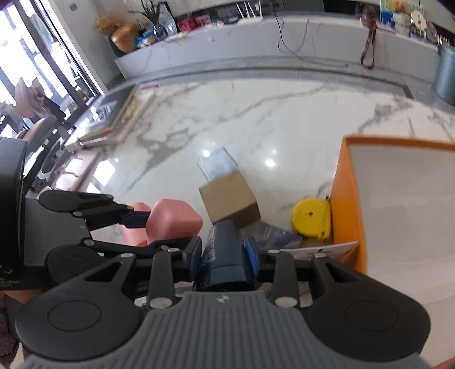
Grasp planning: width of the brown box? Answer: ~2.3 in.
